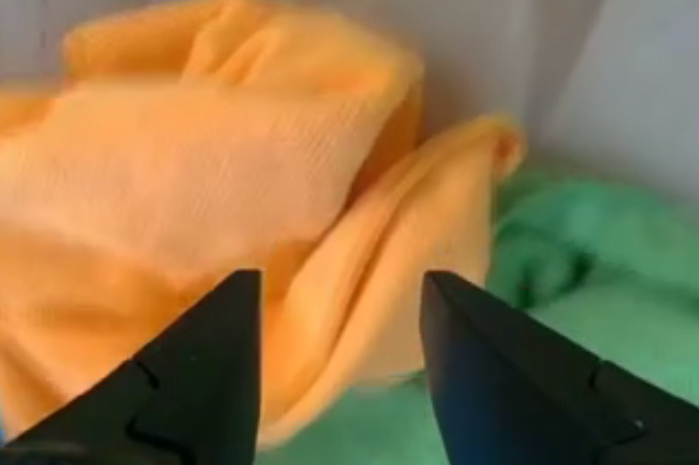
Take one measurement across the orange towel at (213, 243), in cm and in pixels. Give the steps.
Real span ~ 14.0 cm
Edges: (97, 22), (307, 421)
Span in the image = sqrt((307 - 97)**2 + (421 - 22)**2) = 451 px
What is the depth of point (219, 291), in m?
0.10
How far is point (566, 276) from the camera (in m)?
0.24
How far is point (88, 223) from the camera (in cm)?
20.9
